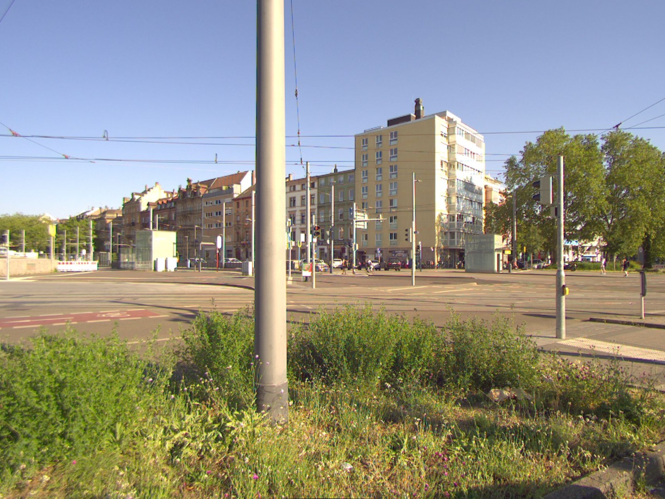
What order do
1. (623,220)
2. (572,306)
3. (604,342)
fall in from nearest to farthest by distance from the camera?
(604,342), (572,306), (623,220)

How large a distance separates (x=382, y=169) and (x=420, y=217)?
10.8m

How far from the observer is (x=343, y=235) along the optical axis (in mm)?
74829

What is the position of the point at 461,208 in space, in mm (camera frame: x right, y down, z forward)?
(21307, -6552, 68081)

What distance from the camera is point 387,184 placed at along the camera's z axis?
226 feet

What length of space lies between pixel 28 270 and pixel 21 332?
3442 centimetres

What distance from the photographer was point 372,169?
232ft

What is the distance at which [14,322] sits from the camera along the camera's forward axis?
8.96 meters

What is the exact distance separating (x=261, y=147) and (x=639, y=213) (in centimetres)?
6597

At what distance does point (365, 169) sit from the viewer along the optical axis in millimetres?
71266

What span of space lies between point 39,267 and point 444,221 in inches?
2132

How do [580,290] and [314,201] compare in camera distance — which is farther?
[314,201]

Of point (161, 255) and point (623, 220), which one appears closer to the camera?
point (161, 255)

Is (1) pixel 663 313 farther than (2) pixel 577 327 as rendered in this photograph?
Yes

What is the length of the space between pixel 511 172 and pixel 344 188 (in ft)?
90.9

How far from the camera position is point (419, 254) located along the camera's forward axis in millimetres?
64696

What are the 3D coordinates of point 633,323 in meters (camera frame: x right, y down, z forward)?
(6.80, 1.61, 9.30)

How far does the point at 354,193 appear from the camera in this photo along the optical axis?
73046 mm

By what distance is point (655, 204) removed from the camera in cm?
5558

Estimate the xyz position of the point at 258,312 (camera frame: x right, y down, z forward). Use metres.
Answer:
(-2.03, 1.64, 11.16)

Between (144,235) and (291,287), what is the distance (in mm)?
30471

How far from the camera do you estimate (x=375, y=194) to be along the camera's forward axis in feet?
230

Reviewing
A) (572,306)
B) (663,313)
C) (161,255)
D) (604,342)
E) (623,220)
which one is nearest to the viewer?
(604,342)
